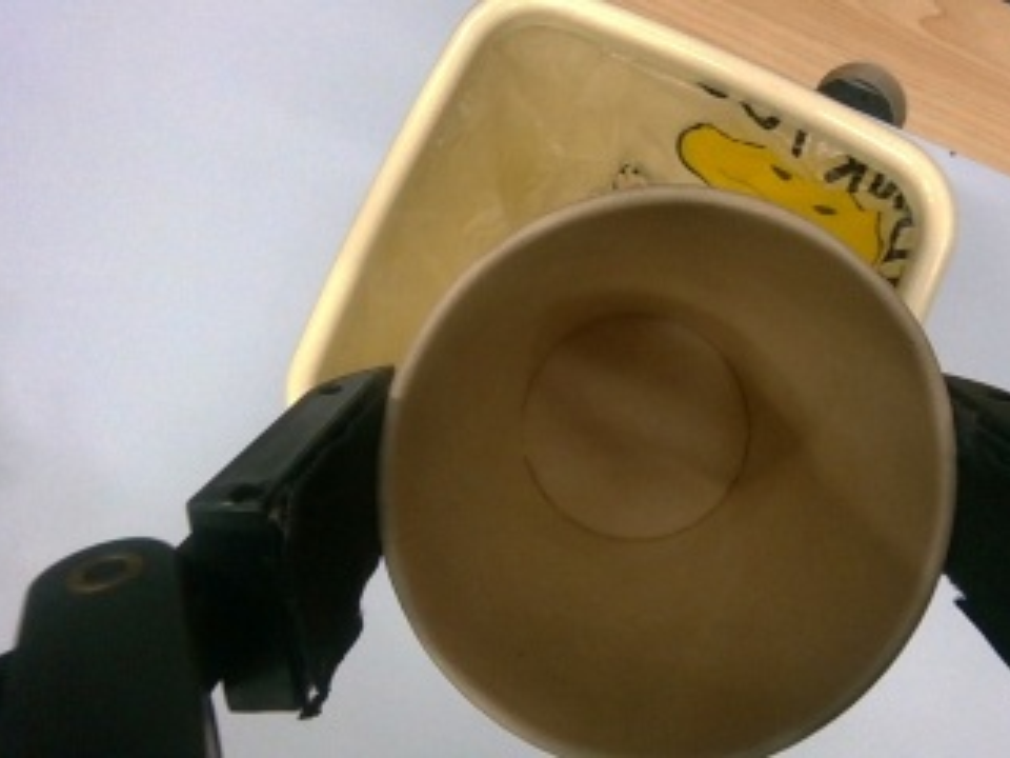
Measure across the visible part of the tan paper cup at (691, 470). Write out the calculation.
Actual span: about 6.8 cm
Opposite edges: (383, 470), (951, 470)
Apparent span = 951 - 383 = 568 px
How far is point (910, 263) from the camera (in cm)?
19.8
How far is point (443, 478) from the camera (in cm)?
9.7
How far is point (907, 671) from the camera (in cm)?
32.8
